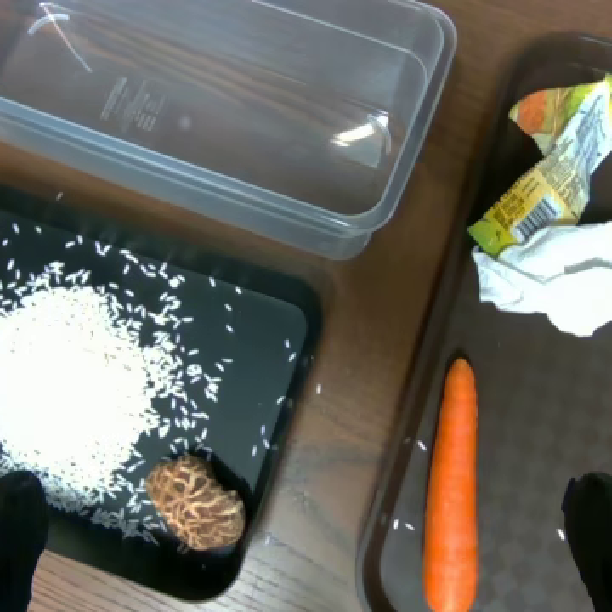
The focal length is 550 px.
### Scanning this photo from bottom to top, which of the white tissue or the orange carrot do you reach last?
the white tissue

### Is it untrue that the orange carrot is not left of the white tissue?
yes

### If the camera image were flipped horizontally, on which side of the white tissue would the orange carrot appear, left or right?
right

### Printing this photo line by line beginning at the top, would the white tissue start printing later than the orange carrot?
no

